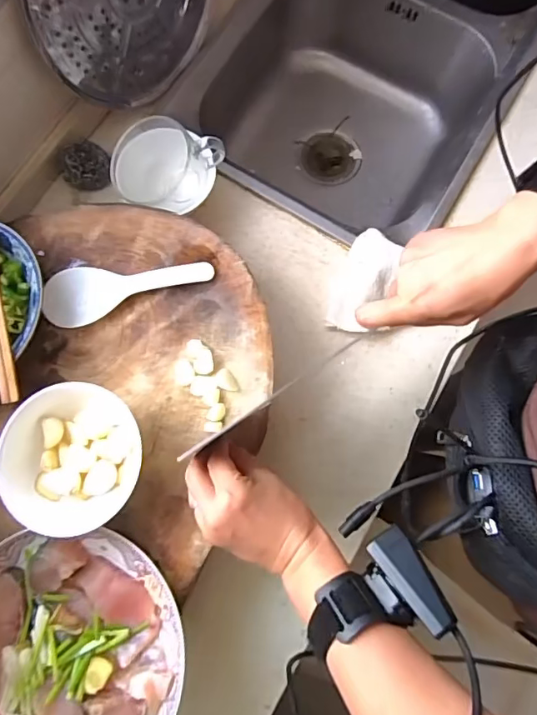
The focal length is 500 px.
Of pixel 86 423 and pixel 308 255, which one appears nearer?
pixel 86 423

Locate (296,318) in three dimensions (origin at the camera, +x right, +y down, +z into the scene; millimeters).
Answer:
(32, -52, 596)

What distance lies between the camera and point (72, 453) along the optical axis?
1.477ft

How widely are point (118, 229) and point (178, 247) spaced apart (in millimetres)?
68

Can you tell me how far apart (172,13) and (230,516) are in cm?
58.0

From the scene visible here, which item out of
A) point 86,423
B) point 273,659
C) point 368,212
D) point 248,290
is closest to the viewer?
point 86,423

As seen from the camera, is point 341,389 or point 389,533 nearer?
point 389,533

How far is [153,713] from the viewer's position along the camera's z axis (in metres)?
0.438

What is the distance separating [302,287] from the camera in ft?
1.970

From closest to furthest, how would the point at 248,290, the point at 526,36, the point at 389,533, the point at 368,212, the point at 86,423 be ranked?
the point at 389,533 → the point at 86,423 → the point at 248,290 → the point at 526,36 → the point at 368,212

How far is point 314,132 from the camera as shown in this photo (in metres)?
0.851

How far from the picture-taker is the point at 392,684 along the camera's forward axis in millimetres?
339

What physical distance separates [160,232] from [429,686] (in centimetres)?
42.7

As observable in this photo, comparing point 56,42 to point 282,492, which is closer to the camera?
point 282,492

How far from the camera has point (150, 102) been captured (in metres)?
0.608

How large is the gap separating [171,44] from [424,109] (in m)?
0.444

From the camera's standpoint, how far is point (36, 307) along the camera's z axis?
17.76 inches

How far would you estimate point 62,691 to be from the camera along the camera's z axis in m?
0.421

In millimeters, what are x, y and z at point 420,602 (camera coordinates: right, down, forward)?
(102, 161, 371)

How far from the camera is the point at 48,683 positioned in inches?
16.70

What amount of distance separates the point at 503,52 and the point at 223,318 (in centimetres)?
56.9

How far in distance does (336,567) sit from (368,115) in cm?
74.6

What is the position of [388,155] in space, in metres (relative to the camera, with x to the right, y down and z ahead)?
(0.205, -0.355, 0.831)
